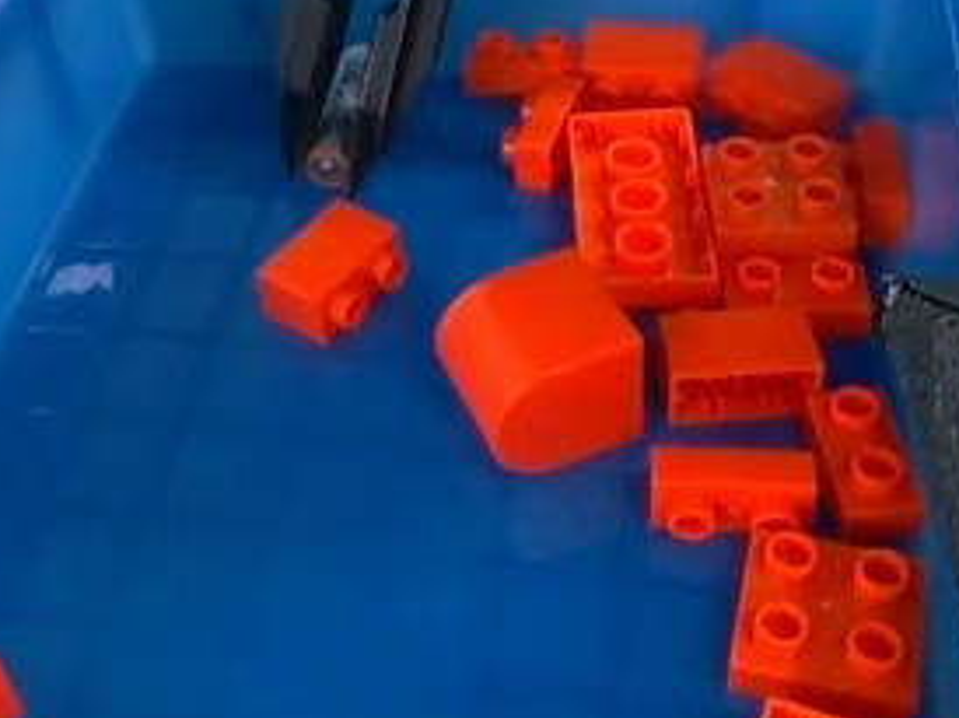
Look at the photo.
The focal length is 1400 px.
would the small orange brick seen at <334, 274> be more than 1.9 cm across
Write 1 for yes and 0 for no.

1

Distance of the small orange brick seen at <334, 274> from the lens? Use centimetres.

31 cm.

